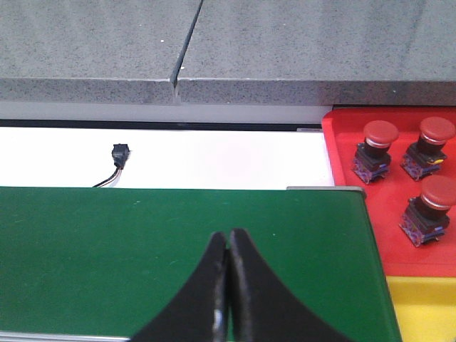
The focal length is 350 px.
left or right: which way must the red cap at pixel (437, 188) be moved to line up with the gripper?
left
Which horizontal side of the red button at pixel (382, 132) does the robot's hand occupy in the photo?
left
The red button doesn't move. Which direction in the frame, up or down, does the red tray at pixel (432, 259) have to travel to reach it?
up
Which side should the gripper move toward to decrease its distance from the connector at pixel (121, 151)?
left
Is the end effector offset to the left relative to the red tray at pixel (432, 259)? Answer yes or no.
yes
